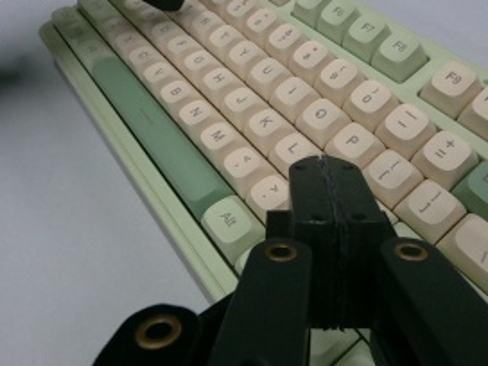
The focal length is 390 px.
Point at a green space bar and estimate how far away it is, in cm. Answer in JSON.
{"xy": [196, 180], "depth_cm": 15.7}
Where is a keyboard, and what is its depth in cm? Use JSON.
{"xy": [262, 78], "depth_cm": 18.0}
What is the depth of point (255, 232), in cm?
14.1
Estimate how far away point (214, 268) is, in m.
0.14
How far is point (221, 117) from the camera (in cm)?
17.5
